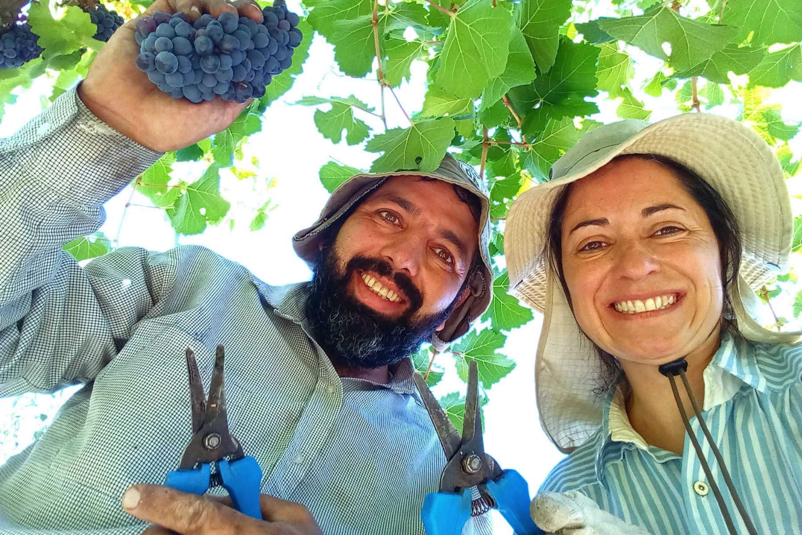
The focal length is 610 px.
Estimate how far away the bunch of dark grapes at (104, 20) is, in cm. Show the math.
Opposite edges: (117, 13), (94, 38)
Physical span ≈ 3.3 cm
Span in pixels = √((117 - 94)² + (38 - 13)²) = 34 px
Distance = focal length · physical span / span in pixels = 610 · 3.3 / 34 = 59.2 cm
